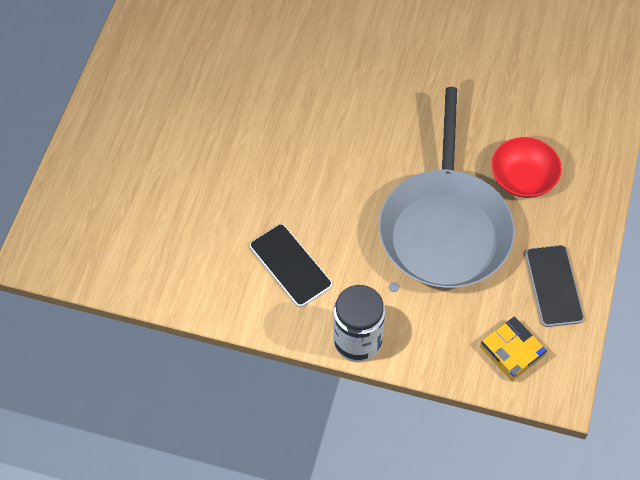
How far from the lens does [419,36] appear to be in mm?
2427

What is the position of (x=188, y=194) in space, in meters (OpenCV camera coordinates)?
(-0.241, -0.083, 2.250)

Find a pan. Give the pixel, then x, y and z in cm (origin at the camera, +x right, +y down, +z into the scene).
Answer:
(446, 221), at (22.9, -3.3, 221.6)

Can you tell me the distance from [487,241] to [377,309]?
31.5 centimetres

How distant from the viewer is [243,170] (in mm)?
2275

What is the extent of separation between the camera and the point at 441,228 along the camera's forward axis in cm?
220.9

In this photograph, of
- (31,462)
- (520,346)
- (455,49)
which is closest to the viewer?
(520,346)

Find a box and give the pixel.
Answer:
(513, 348)

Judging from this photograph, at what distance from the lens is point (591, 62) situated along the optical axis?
2.394 metres

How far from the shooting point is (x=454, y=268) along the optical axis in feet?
7.116

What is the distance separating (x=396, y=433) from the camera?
3017 mm

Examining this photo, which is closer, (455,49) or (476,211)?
(476,211)

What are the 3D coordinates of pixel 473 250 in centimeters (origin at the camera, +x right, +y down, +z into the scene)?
(27.4, 1.9, 218.6)

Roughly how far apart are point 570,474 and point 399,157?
3.573 ft

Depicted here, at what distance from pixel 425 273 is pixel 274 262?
26.8cm

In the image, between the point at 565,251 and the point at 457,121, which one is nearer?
the point at 565,251

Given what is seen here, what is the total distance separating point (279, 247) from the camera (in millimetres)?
2186

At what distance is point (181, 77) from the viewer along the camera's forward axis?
2.380 meters

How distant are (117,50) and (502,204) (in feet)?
2.684
